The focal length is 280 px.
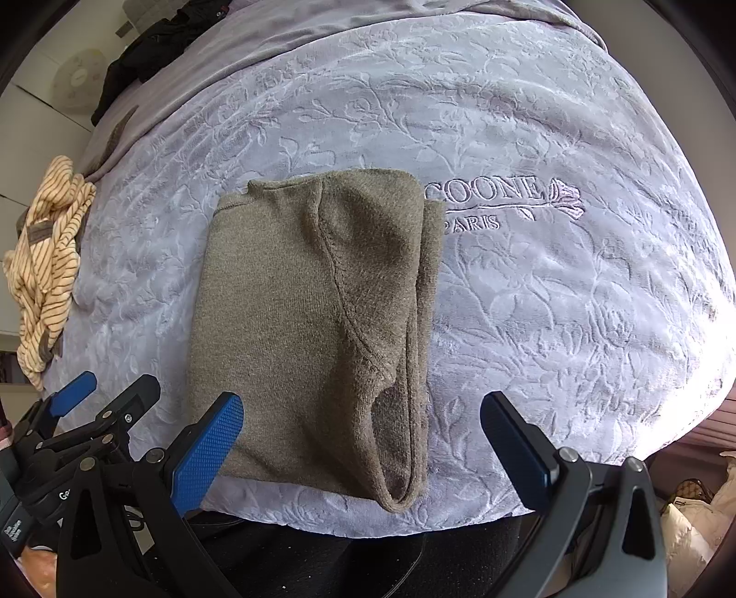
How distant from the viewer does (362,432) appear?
14.0 centimetres

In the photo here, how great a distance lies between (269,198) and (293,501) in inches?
12.05

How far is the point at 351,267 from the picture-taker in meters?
0.20

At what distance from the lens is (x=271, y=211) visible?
256 mm

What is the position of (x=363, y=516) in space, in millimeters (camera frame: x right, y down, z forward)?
(2, 187, 213)

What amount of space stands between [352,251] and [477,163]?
161mm

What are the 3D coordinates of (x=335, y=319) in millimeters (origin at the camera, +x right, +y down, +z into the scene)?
(-17, 3, 180)

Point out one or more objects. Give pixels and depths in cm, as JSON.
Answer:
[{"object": "bedspread", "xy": [575, 299], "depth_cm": 18.8}]

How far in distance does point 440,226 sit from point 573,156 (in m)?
0.21

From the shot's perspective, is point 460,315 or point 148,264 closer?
point 460,315

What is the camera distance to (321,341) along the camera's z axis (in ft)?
0.60

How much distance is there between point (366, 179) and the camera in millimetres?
212

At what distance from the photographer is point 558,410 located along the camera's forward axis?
0.17 meters

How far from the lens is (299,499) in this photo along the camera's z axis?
9.07 inches

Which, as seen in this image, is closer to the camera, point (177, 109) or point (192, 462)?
point (192, 462)

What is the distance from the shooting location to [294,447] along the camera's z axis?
0.603ft

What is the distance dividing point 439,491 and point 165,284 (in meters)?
0.39

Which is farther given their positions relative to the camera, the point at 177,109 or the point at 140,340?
the point at 177,109
